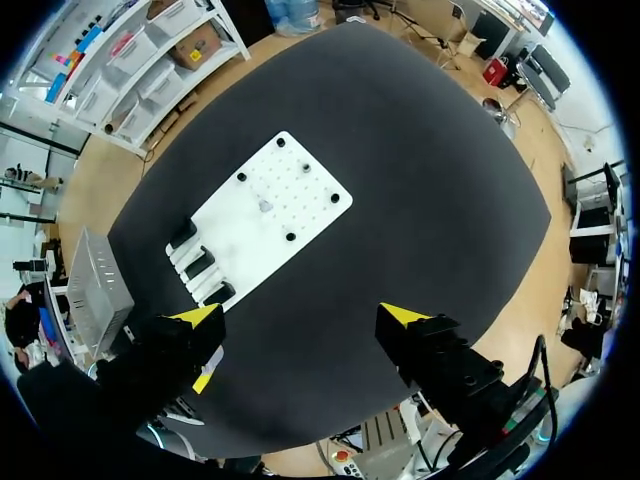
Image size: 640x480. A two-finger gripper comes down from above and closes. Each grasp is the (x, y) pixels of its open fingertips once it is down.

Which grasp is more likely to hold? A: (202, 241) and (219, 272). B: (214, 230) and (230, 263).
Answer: A

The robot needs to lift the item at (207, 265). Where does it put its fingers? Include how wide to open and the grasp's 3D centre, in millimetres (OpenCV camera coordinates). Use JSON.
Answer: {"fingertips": [[198, 252], [212, 274]], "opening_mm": 43, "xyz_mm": [-161, 47, 303]}

